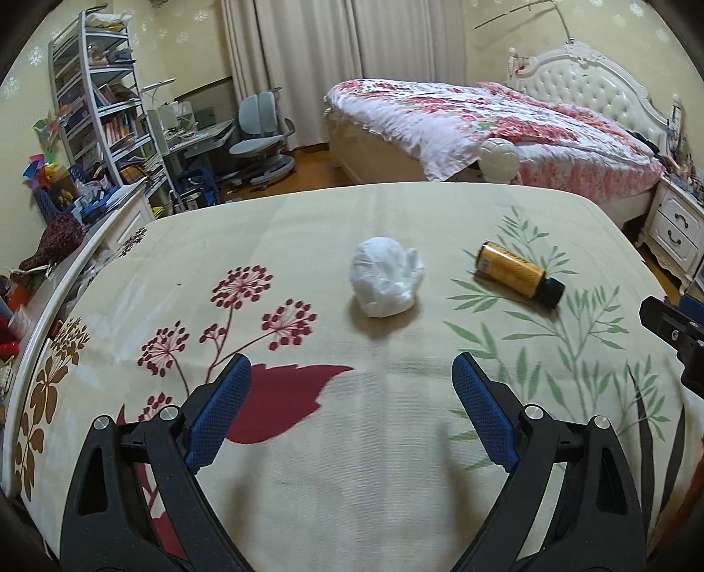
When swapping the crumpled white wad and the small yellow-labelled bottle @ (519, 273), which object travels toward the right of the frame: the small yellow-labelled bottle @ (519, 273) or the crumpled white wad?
the crumpled white wad
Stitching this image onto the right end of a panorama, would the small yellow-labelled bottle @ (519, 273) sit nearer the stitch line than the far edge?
no
